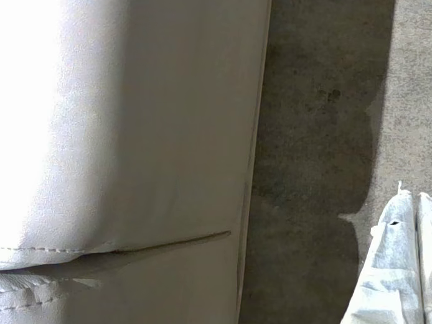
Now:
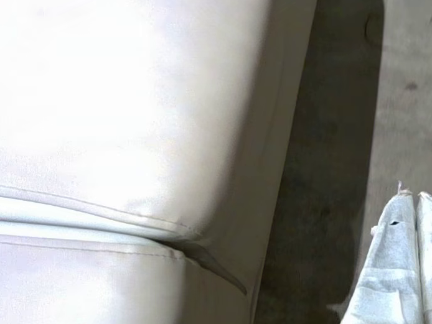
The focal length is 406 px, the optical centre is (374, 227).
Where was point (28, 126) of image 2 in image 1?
out of view
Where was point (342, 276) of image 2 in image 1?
[357, 179]
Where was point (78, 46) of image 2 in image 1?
out of view
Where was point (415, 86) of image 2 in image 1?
out of view
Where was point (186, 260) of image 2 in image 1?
[67, 294]
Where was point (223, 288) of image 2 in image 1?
[174, 266]
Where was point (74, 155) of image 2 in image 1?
out of view
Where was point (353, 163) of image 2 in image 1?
[371, 22]
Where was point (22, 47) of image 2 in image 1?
out of view
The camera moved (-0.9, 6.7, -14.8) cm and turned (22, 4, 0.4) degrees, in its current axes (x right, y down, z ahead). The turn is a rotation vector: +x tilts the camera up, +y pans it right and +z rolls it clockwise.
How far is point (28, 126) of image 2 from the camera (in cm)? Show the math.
Match in image 1: out of view, so can't triangulate
Depth by eye ≈ 28.4 cm
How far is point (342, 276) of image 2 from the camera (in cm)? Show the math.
Match in image 1: (357, 179)
Lens distortion: small
With the camera's turn undone = (357, 179) rotated by (-22, -4, -0.4) degrees = (327, 338)
Disparity in y = 338 − 276 = 62 px
Pixels from centre = 338 − 227 = 111 px
Depth = (focal length × move down − pixels from centre × move ahead) / disparity = (406 × 6.7 − 111 × (-14.8)) / 62 = (2720.2 − (-1642.8)) / 62 = 4363 / 62 = 70.4 cm
